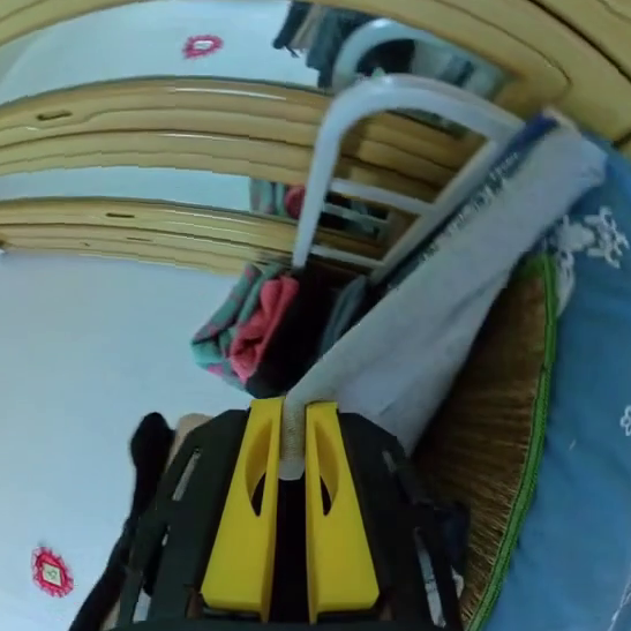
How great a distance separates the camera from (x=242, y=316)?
0.788 meters

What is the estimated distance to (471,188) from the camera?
442mm

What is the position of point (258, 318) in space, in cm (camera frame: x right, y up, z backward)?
(-13.4, -0.6, -77.4)

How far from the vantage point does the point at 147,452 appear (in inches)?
10.38

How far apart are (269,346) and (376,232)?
16.15 inches

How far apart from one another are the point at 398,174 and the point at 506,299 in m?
0.343

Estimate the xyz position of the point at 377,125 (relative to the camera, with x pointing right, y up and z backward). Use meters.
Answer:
(0.096, 0.297, -0.469)

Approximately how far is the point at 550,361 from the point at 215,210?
740mm

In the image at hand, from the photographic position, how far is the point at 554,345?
0.782 ft

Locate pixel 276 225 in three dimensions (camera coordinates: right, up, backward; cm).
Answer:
(-9.0, 21.7, -77.8)

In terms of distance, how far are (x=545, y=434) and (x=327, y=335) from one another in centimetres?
59.6

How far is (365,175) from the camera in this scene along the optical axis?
22.04 inches

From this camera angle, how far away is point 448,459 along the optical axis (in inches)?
12.92

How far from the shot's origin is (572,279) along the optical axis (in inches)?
9.44

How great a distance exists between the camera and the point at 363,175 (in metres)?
0.560

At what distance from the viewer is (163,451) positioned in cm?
27.5
